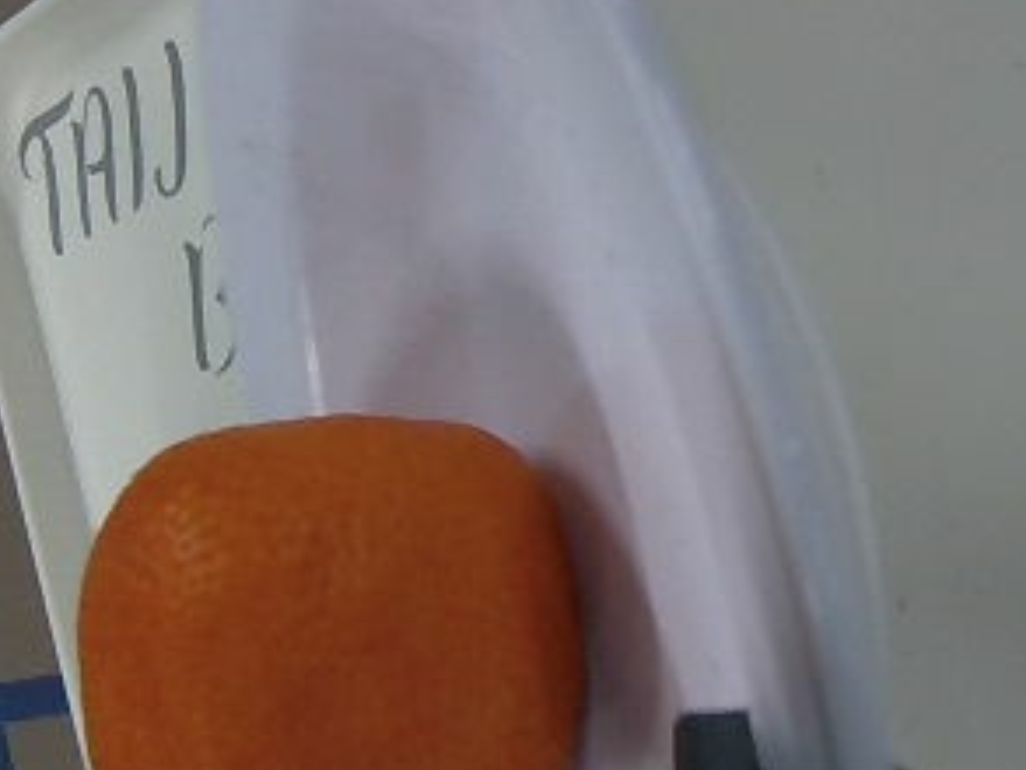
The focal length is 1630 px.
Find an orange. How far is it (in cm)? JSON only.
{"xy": [330, 635], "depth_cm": 19.1}
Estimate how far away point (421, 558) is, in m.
0.200
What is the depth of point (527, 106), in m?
0.211
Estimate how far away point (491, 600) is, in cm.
20.3
